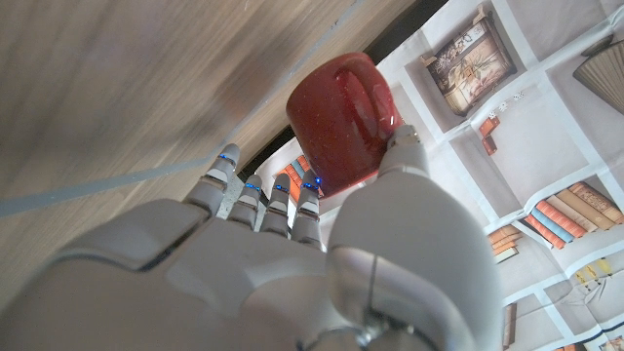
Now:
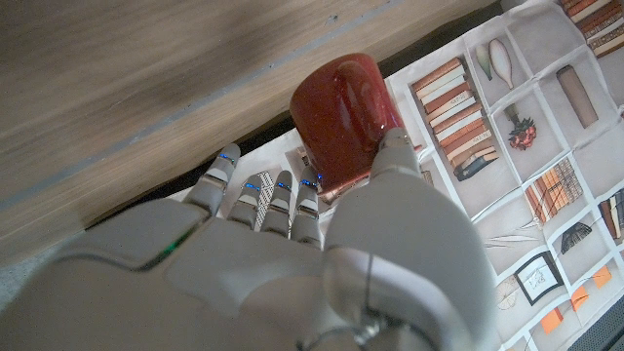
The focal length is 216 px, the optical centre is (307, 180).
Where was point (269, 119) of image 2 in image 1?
[381, 30]
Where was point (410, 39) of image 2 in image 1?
out of view
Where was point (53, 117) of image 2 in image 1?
[257, 57]
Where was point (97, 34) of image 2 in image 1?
out of view
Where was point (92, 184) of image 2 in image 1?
[252, 131]
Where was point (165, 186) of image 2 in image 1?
[287, 130]
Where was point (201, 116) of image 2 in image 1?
[336, 37]
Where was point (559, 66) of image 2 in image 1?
out of view
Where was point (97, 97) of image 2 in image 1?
[286, 25]
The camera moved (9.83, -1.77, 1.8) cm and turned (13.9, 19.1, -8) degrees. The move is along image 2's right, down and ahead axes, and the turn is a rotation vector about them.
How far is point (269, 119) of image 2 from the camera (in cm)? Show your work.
Match in image 1: (381, 30)
Lens distortion: small, but non-square pixels can throw off triangulation
Depth by eye ≈ 46.0 cm
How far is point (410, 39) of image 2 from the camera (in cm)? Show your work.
Match in image 1: out of view, so can't triangulate
Depth by eye ≈ 50.2 cm
